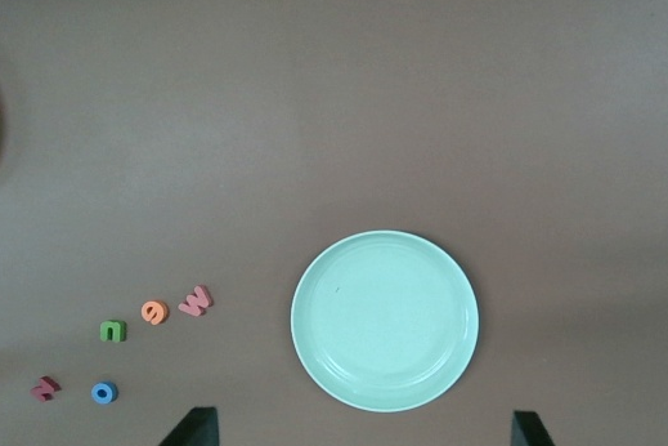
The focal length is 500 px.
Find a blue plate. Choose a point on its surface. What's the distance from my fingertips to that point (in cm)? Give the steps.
Where the fingertips would meet: pixel (369, 422), depth ≈ 16.4 cm
Blue plate: pixel (386, 312), depth ≈ 54.5 cm
Forward = object depth - fingertip depth = 54.5 - 16.4 = 38.1 cm
Right of the fingertips ≈ -0.6 cm
Down from the fingertips ≈ 1.9 cm
Straight-line distance = √(forward² + right² + down²) = √(38.1² + (-0.6)² + 1.9²) = 38.2 cm
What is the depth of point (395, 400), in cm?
54.8
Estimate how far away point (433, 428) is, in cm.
56.6
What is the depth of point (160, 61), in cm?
52.2
